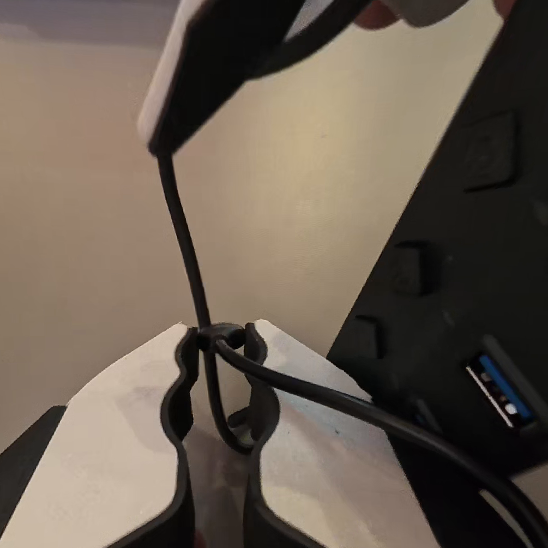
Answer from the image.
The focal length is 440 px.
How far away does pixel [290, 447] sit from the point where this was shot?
Roughly 7.9 centimeters.

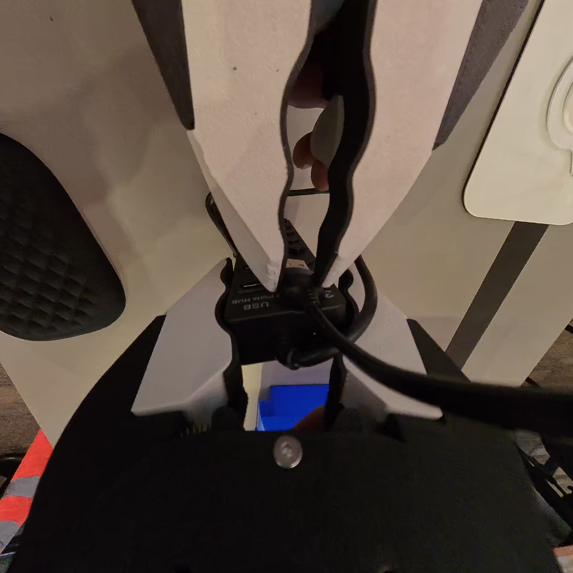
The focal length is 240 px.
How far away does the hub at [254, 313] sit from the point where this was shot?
Roughly 8.5 centimeters.

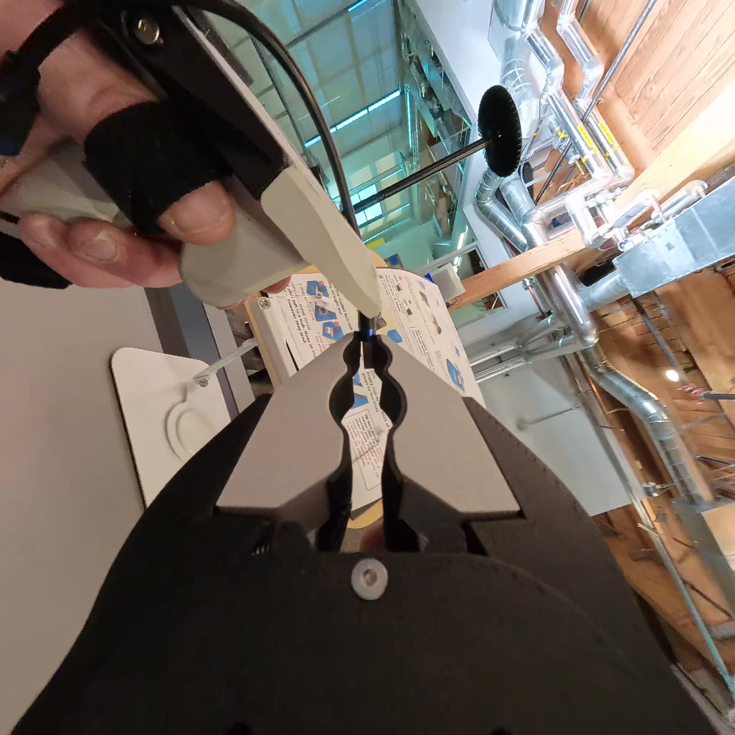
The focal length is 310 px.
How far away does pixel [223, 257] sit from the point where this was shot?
Roughly 10.6 centimeters.

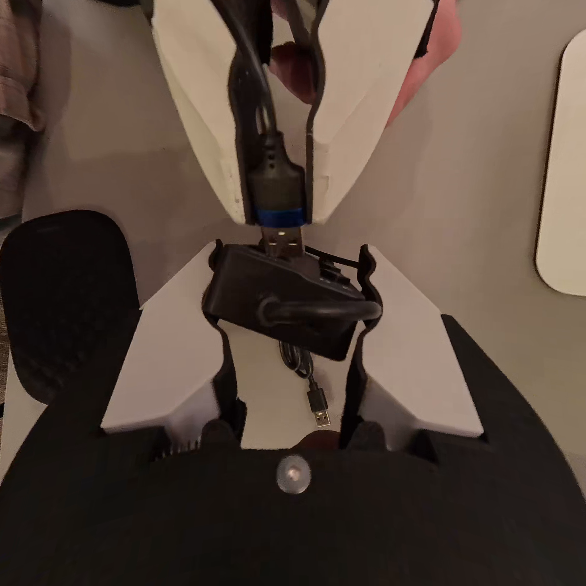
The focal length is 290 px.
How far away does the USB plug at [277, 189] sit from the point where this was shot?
Roughly 7.3 centimeters.

